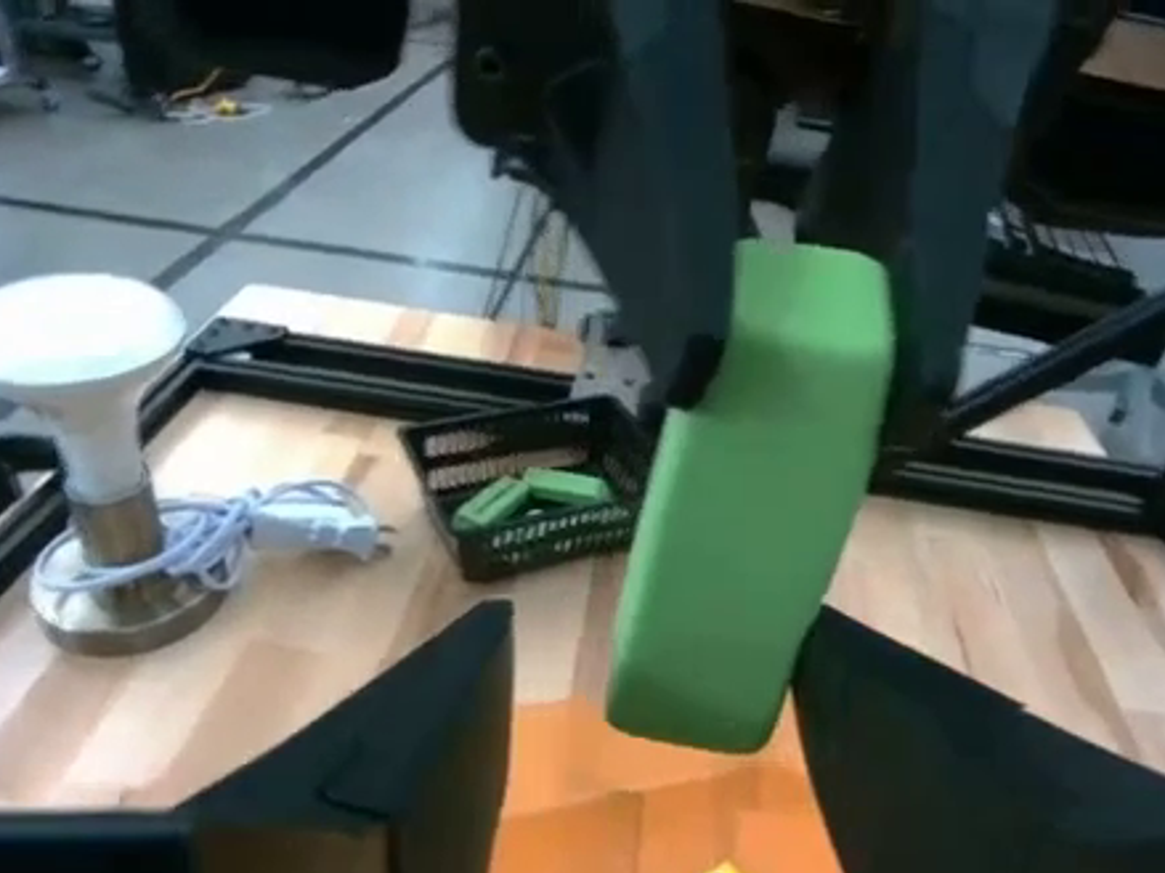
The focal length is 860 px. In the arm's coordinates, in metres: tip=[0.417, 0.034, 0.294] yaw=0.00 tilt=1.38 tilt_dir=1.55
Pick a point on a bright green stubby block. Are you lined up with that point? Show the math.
Bright green stubby block: at (747, 492)
Going straight down, the gripper lands at: (651, 635)
Gap right in the image ≈ 0.006 m
Gap up in the image ≈ -0.007 m (as if seen from straight overhead; perspective puts the point's pixel above the landing spot)
Image right, in the arm's axes = (cos(yaw), sin(yaw)) = (cos(0.00), sin(0.00)) = (1.000, 0.000)
Image up, in the arm's axes = (-sin(yaw), cos(yaw)) = (0.000, 1.000)
Move = gap right * image right + gap up * image up = 0.006 * (1.000, 0.000) + (-0.007) * (0.000, 1.000) = (0.006, -0.007) m
Target = tip + move = (0.417, 0.034) + (0.006, -0.007) = (0.423, 0.027) m
Length of the move = sqrt(0.006^2 + (-0.007)^2) = 0.009 m
Lined up (within 0.02 m)? 0.009 < 0.02, so yes
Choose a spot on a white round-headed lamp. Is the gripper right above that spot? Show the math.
White round-headed lamp: at (88, 399)
Going straight down, the gripper lands at: (651, 635)
Gap right in the image ≈ -0.212 m
Gap up in the image ≈ 0.255 m
Image right, in the arm's axes = (cos(yaw), sin(yaw)) = (cos(0.00), sin(0.00)) = (1.000, 0.000)
Image up, in the arm's axes = (-sin(yaw), cos(yaw)) = (0.000, 1.000)
Move = gap right * image right + gap up * image up = -0.212 * (1.000, 0.000) + 0.255 * (0.000, 1.000) = (-0.212, 0.255) m
Target = tip + move = (0.417, 0.034) + (-0.212, 0.255) = (0.205, 0.289) m
Length of the move = sqrt((-0.212)^2 + 0.255^2) = 0.332 m
Lined up (within 0.02 m)? 0.332 >= 0.02, so no
